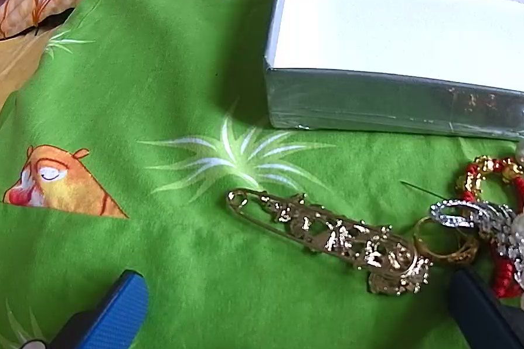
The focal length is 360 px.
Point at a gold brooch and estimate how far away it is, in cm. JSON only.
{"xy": [398, 269], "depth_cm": 11.2}
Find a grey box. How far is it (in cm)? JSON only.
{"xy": [346, 95], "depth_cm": 13.6}
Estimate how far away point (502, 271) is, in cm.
9.8
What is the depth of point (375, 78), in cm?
12.9
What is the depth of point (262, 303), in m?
0.111
